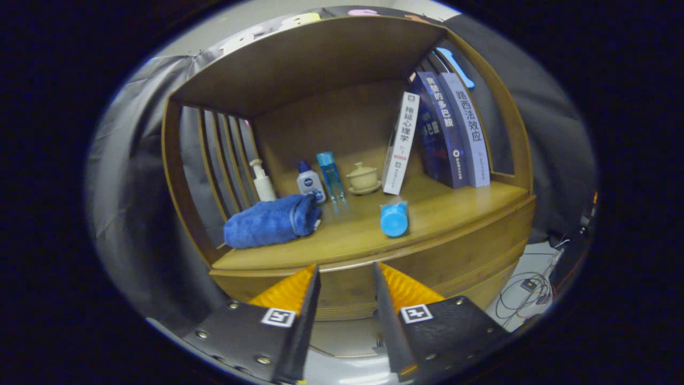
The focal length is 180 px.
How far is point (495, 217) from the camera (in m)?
0.16
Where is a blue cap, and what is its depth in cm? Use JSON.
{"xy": [304, 166], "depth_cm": 43.9}
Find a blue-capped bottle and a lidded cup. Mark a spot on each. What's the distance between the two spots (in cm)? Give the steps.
Blue-capped bottle: pixel (394, 218), depth ≈ 18.6 cm
Lidded cup: pixel (363, 177), depth ≈ 40.7 cm
Offset across the image ≈ 8.3 cm
Depth offset = 40.7 − 18.6 = 22.1 cm
Total distance = √(offset across the image² + depth offset²) = √(8.3² + 22.1²) = 23.6 cm
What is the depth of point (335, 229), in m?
0.27
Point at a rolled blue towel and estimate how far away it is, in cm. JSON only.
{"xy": [270, 221], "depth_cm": 24.6}
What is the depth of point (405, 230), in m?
0.20
